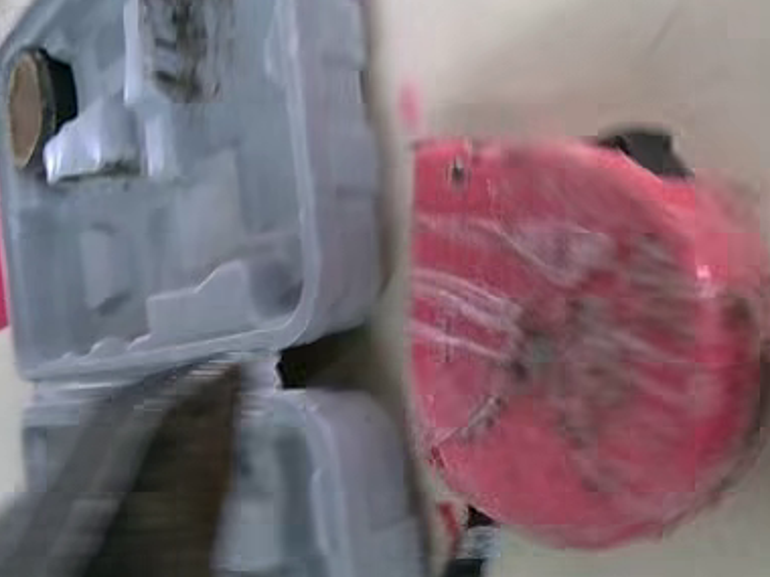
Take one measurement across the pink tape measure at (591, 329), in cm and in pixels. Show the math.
Real span ~ 5.2 cm
Edge pixels: (582, 547), (599, 147)
Span in the image = sqrt((599 - 582)**2 + (547 - 147)**2) = 400 px
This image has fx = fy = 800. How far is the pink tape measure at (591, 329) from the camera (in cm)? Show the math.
Depth = focal length * real span / span in the image = 800 * 5.2 / 400 = 10.4 cm
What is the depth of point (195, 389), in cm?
8.4
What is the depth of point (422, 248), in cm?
12.5
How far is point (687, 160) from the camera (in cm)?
10.5
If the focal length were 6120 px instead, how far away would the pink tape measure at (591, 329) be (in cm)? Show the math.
Depth = focal length * real span / span in the image = 6120 * 5.2 / 400 = 79.6 cm
